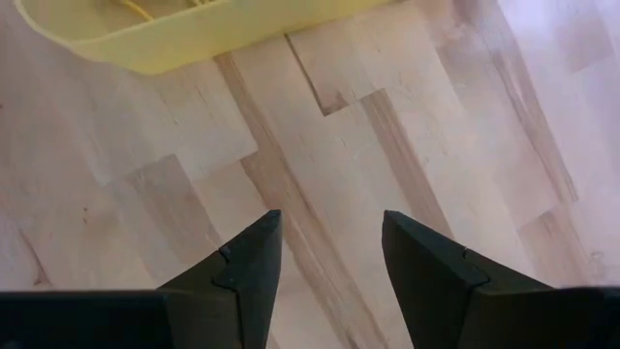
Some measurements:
Give the range difference of point (504, 89) relative to point (262, 220). Give it in mm. Return JSON.
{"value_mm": 119}

Taking 480 millimetres as the threshold, is point (446, 192) beyond it from the camera? Return JSON.
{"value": false}

Estimate the distance that separates point (449, 312) and point (504, 89). Give it in mm. Return JSON.
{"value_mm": 197}

Point (262, 220) and point (426, 104): distance (mm)? Return JSON.
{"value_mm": 154}

If I'm looking through this camera, how far away is point (449, 312) (mm)? Return JSON.
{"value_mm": 70}

Camera distance of point (511, 55) (mm)? Return JSON.
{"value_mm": 214}

what depth is point (426, 104) at
Give it in mm. Return JSON.
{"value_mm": 204}

